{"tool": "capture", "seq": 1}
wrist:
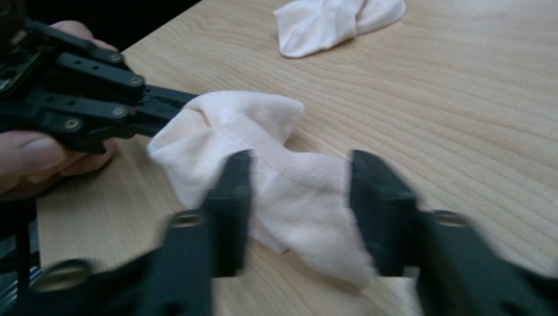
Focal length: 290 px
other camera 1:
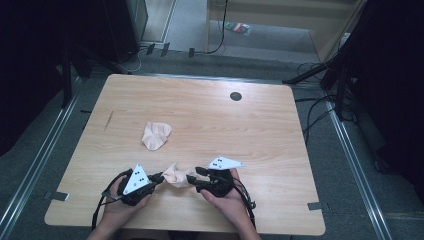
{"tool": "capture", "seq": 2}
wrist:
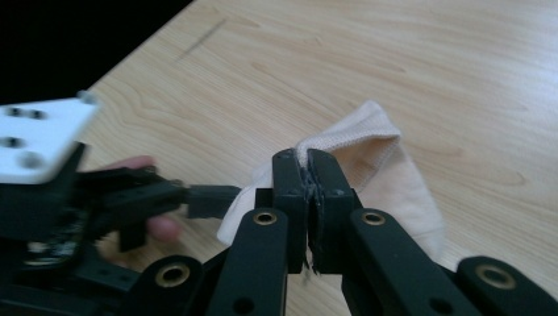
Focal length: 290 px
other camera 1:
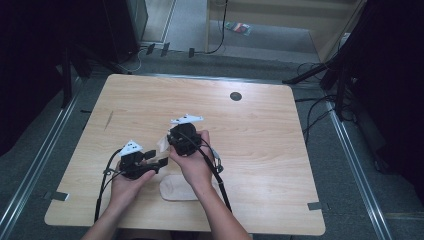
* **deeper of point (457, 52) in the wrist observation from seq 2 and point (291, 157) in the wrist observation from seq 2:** point (457, 52) in the wrist observation from seq 2
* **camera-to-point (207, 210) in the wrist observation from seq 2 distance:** 192 mm
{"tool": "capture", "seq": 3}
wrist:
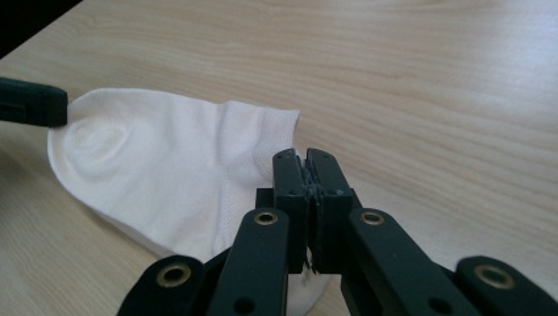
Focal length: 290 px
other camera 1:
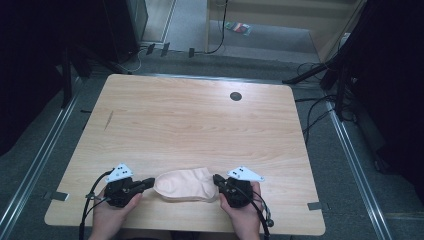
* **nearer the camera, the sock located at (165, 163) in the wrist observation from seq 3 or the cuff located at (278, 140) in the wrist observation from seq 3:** the cuff
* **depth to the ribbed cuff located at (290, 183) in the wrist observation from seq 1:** 120 mm
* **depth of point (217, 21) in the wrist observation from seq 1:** 359 mm
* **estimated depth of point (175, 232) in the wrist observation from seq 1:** 64 mm
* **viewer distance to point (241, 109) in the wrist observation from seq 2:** 282 mm
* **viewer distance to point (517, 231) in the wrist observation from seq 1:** 117 mm
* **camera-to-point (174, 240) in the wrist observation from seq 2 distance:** 217 mm
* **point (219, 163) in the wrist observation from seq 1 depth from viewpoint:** 132 mm
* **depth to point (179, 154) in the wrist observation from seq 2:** 270 mm
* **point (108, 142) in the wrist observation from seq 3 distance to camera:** 190 mm
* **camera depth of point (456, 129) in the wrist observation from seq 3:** 163 mm
